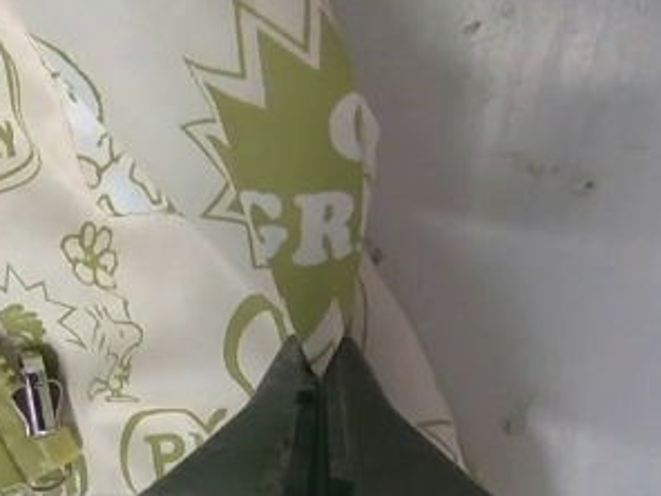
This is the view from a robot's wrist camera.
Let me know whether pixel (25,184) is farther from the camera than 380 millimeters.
No
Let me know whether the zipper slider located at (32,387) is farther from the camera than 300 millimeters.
No
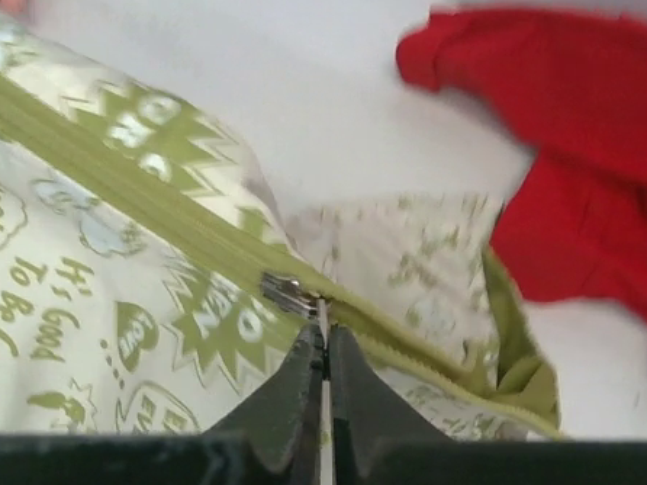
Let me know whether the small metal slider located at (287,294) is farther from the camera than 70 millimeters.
Yes
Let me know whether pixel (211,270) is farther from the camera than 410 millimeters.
No
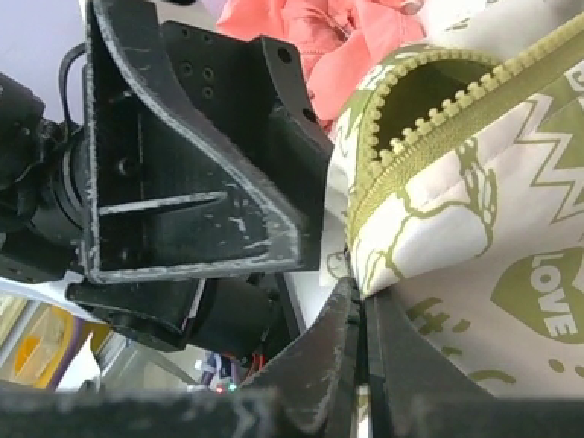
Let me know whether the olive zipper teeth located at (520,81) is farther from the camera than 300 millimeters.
No
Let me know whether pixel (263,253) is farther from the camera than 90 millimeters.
Yes
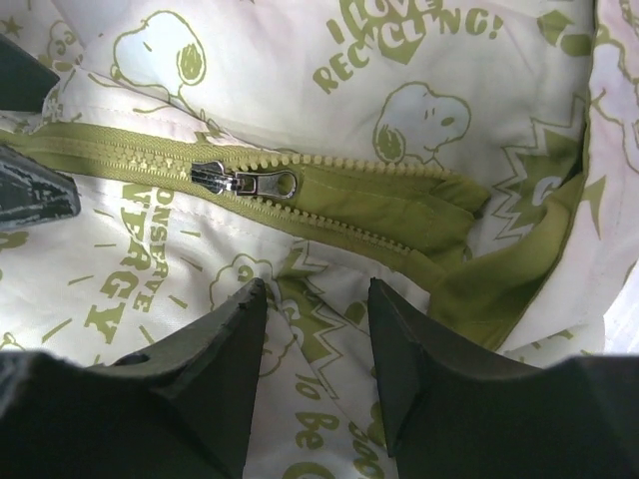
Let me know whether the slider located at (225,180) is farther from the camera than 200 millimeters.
No
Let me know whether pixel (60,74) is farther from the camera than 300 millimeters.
No
